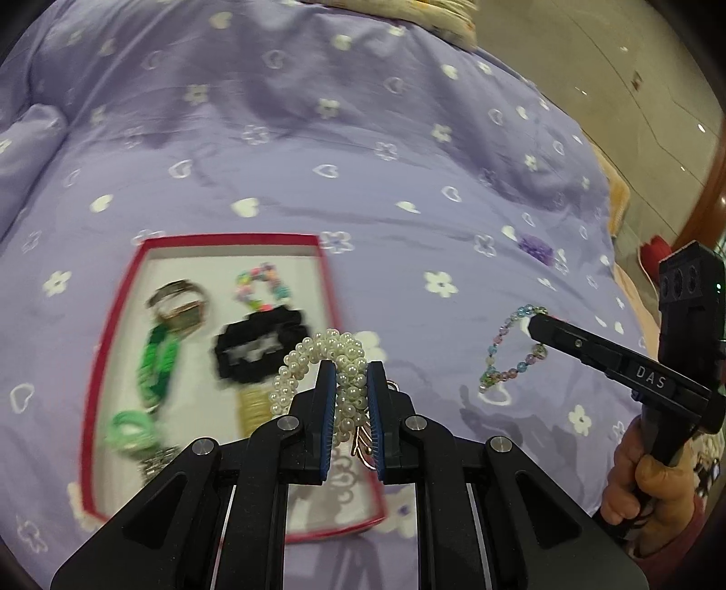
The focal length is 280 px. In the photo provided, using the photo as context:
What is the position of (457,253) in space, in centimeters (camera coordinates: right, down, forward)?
(15.6, -6.6, 38.4)

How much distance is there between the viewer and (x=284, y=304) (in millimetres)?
270

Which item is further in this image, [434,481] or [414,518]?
[414,518]

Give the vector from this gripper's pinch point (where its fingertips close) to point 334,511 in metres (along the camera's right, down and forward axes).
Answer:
(-0.011, 0.110, 0.020)

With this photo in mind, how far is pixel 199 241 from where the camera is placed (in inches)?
11.03

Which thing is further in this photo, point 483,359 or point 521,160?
point 521,160

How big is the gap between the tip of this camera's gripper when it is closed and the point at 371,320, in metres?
0.152

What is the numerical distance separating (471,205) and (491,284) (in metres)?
0.212

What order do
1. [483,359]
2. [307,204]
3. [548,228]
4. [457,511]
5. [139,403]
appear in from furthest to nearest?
[548,228], [307,204], [483,359], [139,403], [457,511]

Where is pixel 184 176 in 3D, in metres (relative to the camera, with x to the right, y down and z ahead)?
(-0.256, -0.189, 0.348)

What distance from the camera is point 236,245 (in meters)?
0.296

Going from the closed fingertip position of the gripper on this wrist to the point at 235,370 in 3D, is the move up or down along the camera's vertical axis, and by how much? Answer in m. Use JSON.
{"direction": "down", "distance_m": 0.020}

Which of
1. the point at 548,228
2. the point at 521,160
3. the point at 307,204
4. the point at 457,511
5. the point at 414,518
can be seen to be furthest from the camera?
the point at 548,228

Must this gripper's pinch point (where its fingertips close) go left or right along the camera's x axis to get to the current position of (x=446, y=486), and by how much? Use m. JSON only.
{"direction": "right", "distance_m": 0.023}

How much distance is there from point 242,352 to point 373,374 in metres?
0.139

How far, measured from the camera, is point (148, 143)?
1.101ft

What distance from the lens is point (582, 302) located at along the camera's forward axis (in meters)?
0.403

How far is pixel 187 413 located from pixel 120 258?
0.212 m

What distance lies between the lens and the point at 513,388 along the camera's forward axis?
251mm

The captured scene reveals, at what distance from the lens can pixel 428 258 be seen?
0.362 metres

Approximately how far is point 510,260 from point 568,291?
15.0cm

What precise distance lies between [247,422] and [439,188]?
498 millimetres

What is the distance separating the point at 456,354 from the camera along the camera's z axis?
0.272 metres

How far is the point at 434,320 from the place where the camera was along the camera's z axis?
0.298m

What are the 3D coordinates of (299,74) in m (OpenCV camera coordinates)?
(-0.089, -0.395, 0.370)

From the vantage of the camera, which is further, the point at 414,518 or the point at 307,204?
the point at 307,204

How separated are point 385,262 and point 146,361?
283 millimetres
